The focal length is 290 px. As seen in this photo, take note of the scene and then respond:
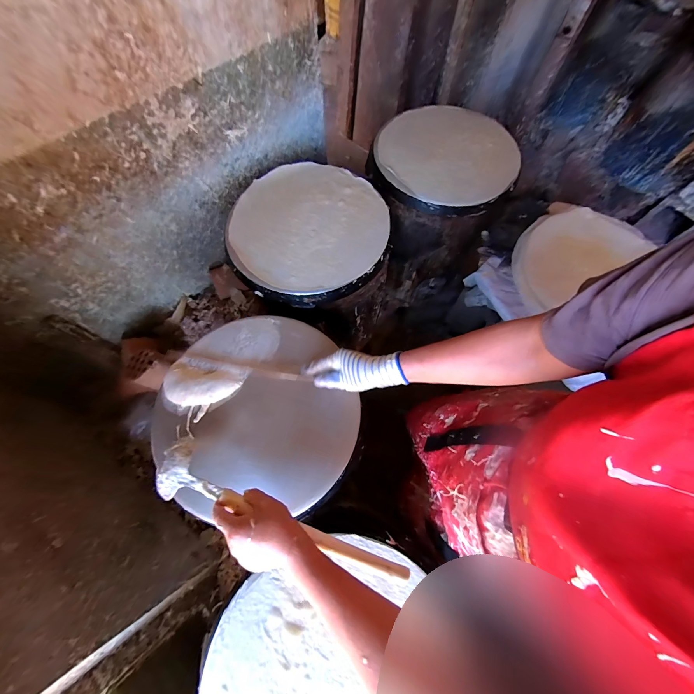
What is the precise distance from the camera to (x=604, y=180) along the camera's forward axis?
55.23 inches

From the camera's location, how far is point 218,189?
2.567ft

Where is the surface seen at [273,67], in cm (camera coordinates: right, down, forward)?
(-16.7, -63.7, 66.9)

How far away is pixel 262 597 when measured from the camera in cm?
44.4

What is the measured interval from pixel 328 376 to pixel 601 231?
2.830ft

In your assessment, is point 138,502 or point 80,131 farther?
point 138,502

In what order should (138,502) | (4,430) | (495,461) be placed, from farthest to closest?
(138,502), (4,430), (495,461)

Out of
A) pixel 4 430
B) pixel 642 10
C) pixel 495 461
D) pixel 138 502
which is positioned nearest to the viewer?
pixel 495 461

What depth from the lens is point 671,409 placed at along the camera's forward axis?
17.4 centimetres

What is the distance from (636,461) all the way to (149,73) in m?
0.865

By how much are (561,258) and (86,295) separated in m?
1.230

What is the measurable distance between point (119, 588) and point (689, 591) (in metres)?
0.851

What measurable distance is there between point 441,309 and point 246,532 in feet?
4.001

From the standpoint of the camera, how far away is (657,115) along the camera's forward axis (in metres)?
1.197

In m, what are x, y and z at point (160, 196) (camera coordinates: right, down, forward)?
(-0.444, -0.359, 0.701)

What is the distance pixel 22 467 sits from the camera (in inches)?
24.82

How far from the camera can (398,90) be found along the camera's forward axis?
1.503m

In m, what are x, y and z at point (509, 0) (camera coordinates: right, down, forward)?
(0.616, -1.309, 1.112)

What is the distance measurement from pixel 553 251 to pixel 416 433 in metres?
0.608

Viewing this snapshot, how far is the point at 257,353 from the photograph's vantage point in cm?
56.2

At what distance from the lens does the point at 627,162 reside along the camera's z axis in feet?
4.352

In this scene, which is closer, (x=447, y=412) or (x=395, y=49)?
(x=447, y=412)

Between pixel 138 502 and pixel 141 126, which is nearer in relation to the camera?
pixel 141 126
